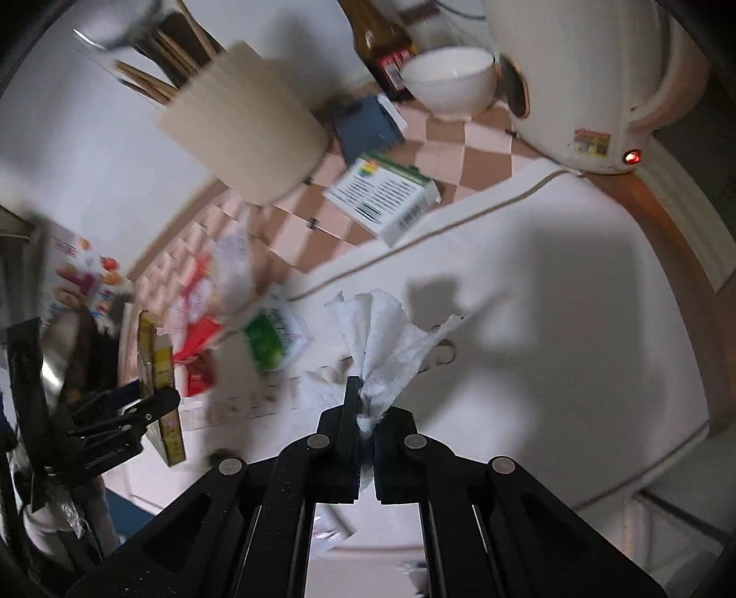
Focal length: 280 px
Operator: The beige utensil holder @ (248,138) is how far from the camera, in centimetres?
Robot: 23.4 cm.
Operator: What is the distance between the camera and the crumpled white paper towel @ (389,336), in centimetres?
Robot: 10.5 cm.
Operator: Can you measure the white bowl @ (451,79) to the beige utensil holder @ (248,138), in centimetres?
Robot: 21.0 cm.
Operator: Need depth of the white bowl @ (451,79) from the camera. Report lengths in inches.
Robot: 7.4 in.
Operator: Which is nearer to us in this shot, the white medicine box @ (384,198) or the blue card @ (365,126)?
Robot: The white medicine box.
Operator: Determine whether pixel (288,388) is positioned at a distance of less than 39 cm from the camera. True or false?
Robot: True.
